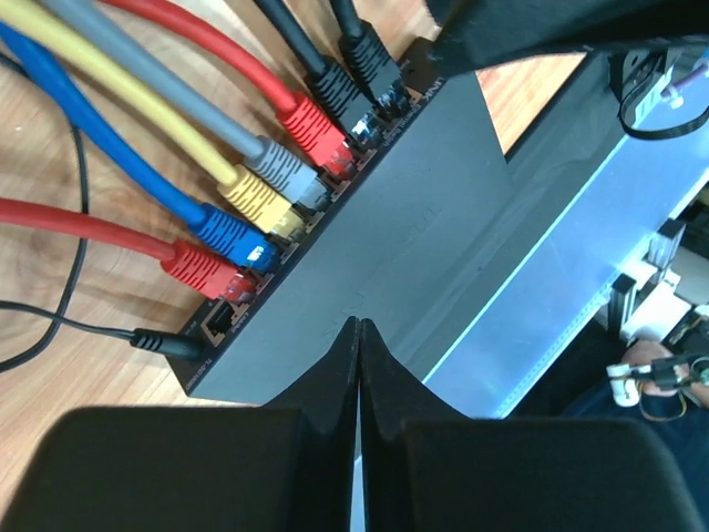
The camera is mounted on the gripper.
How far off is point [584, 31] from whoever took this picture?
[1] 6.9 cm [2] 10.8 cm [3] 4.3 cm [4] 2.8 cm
[2] 10.8 cm
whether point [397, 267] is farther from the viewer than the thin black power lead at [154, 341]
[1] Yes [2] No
[1] Yes
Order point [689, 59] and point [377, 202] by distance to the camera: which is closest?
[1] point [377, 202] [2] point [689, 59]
[1] point [377, 202]
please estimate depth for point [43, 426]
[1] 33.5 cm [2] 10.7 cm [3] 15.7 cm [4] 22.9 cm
[3] 15.7 cm
